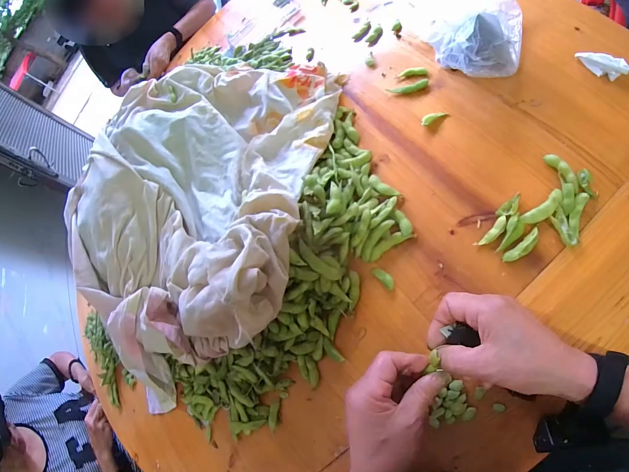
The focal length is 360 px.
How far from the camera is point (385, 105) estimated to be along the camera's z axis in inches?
17.41

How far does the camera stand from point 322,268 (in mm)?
367

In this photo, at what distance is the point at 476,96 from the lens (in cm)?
38.3

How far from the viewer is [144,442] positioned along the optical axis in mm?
521

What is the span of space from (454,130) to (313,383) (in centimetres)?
32.8

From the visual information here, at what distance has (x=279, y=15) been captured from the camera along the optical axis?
2.193 feet

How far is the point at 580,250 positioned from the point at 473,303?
5.36 inches

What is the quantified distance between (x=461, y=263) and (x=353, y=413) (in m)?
0.180

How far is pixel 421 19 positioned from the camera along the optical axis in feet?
1.526

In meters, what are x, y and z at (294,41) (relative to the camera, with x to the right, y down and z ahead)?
(-0.064, -0.361, 0.610)

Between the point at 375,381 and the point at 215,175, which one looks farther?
the point at 215,175

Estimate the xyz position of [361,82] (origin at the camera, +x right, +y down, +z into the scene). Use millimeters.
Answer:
(54, -218, 477)

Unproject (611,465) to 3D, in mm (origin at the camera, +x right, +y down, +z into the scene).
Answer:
(255, 216, 193)

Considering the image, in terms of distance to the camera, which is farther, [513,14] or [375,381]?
[513,14]

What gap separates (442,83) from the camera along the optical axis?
1.346 feet

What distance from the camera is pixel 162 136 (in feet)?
1.434

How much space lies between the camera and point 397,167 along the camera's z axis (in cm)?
40.3

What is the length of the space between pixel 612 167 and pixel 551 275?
14.2cm

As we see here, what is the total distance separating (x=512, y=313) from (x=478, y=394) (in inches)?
4.27

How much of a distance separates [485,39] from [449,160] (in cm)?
15.3
